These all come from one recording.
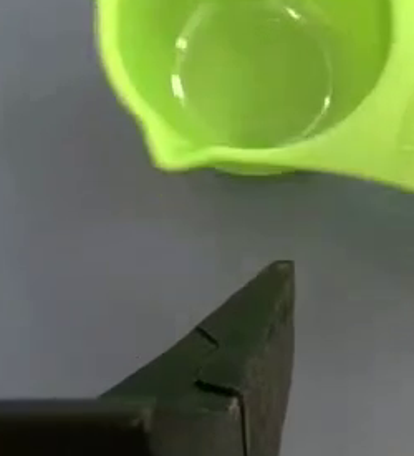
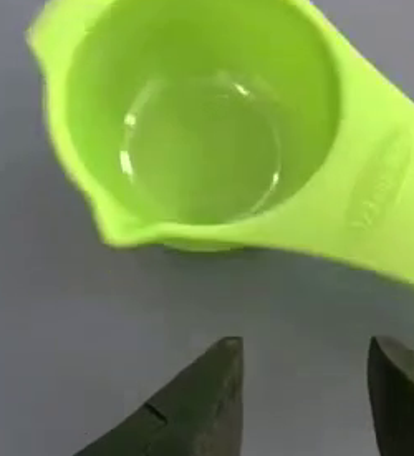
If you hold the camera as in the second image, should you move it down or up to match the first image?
down
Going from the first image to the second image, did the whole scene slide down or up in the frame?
down
